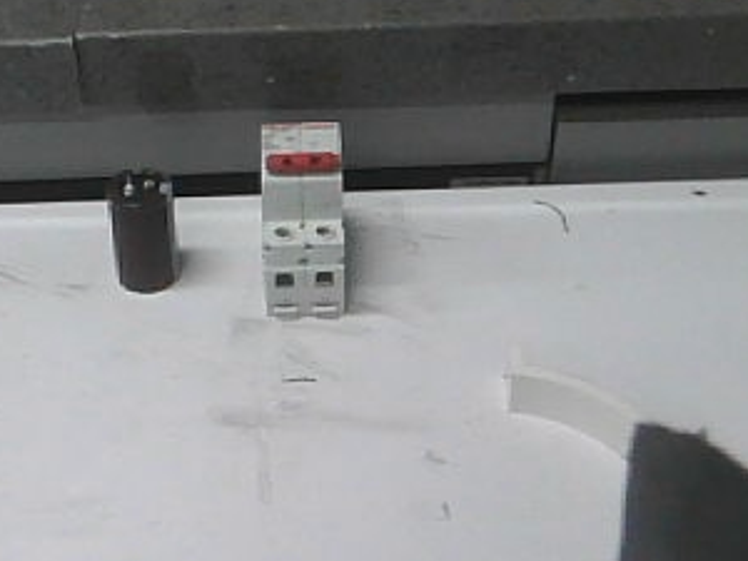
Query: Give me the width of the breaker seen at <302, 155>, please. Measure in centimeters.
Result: Just about 3.4 centimeters.
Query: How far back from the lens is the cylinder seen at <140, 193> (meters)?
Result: Approximately 0.541 meters.
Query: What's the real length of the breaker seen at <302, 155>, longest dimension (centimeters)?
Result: It measures roughly 8.4 centimeters.
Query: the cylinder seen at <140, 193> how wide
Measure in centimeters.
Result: Best guess: 2.7 centimeters.
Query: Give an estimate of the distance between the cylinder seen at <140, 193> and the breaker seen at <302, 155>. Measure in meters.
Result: Estimated: 0.075 meters.
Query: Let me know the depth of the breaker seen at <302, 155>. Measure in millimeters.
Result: 520 millimeters or so.
